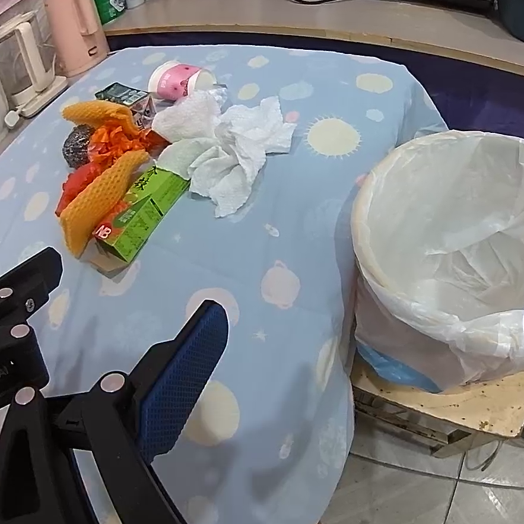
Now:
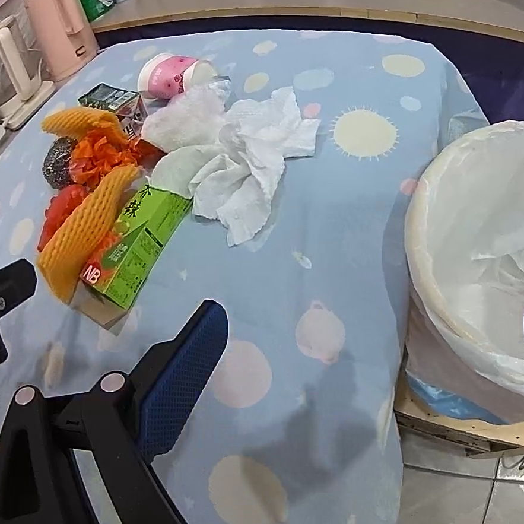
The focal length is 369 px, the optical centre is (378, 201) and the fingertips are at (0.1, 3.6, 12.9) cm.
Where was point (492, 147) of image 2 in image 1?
[436, 152]
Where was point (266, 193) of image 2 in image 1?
[249, 178]
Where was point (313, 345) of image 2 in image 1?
[273, 293]
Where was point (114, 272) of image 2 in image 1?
[122, 230]
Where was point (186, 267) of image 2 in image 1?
[180, 232]
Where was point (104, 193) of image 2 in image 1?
[119, 169]
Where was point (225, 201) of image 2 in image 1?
[216, 183]
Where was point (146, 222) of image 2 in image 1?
[151, 194]
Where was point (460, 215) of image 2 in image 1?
[409, 211]
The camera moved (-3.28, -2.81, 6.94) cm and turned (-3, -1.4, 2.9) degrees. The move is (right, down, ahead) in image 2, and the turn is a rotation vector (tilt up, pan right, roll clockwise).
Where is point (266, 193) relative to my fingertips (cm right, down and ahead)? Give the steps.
Same point in image 1: (249, 178)
Lens distortion: small
Corrected for the turn = (249, 178) rotated by (3, 1.4, -2.9) degrees = (257, 165)
Shift in y = 165 - 193 = -28 px
Pixels from centre = 165 - 201 = -36 px
Depth = (focal length × move down - pixels from centre × move ahead) / shift = (369 × (-2.81) - (-36) × 6.94) / (-28) = (-1036.89 - (-249.84)) / (-28) = -787.05 / (-28) = 28.1 cm
Right of the camera ≈ -8.8 cm
Down from the camera ≈ -0.6 cm
From the fingertips = (right, down, depth) - fingertips = (-8.8, -0.6, 28.1) - (0.1, 3.6, 12.9) = (-8.9, -4.2, 15.2) cm
Between the fingers? no
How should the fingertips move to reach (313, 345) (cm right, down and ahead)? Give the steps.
Same point in image 1: (273, 293)
Lens distortion: small
Corrected for the turn = (273, 293) rotated by (3, 1.4, -2.9) degrees = (288, 277)
Shift in y = 277 - 345 = -68 px
Pixels from centre = 277 - 201 = 76 px
Depth = (focal length × move down - pixels from centre × move ahead) / shift = (369 × (-2.81) - 76 × 6.94) / (-68) = (-1036.89 - 527.44) / (-68) = -1564.33 / (-68) = 23.0 cm
Right of the camera ≈ -4.3 cm
Down from the camera ≈ 9.6 cm
From the fingertips = (right, down, depth) - fingertips = (-4.3, 9.6, 23.0) - (0.1, 3.6, 12.9) = (-4.4, 6.0, 10.1) cm
Between the fingers? no
